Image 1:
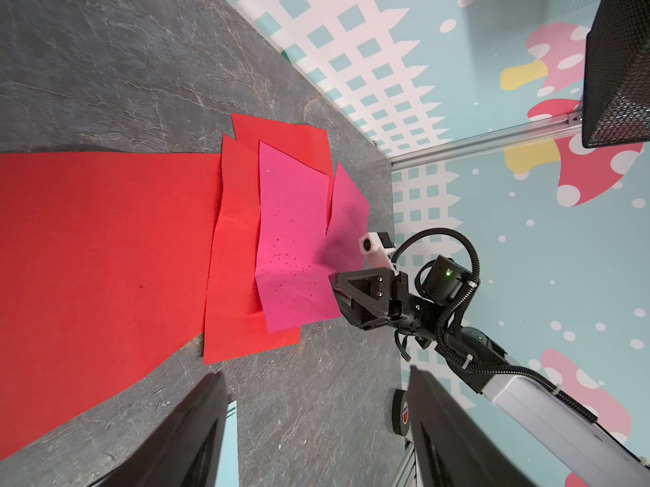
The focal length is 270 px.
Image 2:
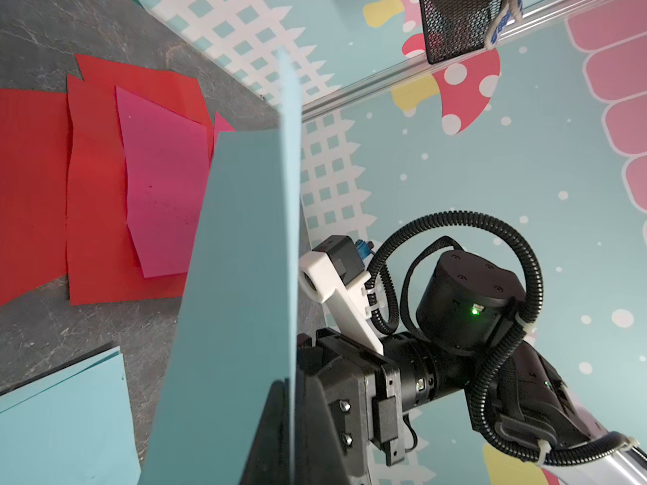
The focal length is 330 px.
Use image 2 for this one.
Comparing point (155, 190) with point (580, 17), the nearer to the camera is point (155, 190).
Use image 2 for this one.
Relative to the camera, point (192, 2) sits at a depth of 460 mm.
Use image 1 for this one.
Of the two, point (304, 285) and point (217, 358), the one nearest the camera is point (217, 358).
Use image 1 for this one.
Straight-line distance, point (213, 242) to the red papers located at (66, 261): 107 mm.
